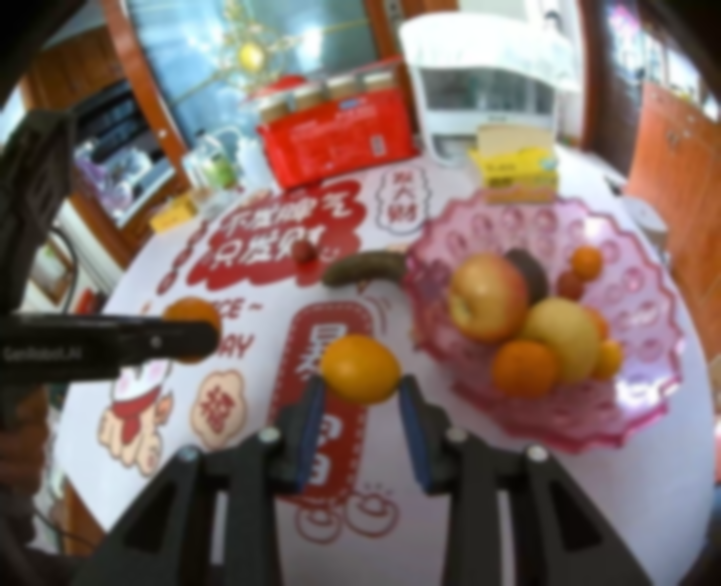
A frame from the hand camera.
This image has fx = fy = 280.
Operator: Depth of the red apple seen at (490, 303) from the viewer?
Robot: 16.5 centimeters or so.
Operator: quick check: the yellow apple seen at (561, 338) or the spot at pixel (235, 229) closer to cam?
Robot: Pretty sure it's the yellow apple seen at (561, 338).
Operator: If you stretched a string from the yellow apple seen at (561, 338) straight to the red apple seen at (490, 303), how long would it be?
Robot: ~5.8 centimeters
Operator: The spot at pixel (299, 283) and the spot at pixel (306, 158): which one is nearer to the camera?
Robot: The spot at pixel (299, 283) is nearer.
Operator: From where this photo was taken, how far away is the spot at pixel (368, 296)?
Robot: About 30.0 centimeters.
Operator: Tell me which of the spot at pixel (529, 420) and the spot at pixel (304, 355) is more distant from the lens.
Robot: The spot at pixel (304, 355).
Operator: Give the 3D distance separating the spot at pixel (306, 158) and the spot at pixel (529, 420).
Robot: Approximately 52.6 centimeters.
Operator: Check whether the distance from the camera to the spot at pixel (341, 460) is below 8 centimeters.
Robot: Nope
